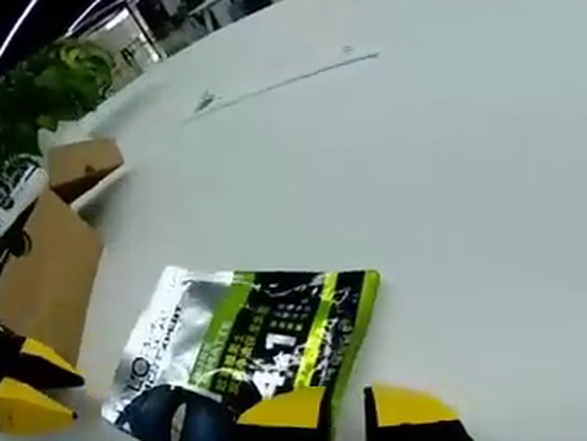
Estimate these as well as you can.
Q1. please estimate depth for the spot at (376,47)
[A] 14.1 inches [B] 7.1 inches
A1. A

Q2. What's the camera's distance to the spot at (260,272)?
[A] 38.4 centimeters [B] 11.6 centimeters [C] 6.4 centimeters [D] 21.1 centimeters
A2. D

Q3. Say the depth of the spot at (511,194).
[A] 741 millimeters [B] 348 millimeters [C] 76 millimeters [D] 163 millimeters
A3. D

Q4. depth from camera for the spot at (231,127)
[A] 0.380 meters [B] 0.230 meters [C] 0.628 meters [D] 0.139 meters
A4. A

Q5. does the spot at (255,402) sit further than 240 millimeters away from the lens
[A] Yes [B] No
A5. B

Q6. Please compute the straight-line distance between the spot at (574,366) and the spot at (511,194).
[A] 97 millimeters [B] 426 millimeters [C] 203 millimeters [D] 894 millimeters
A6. A

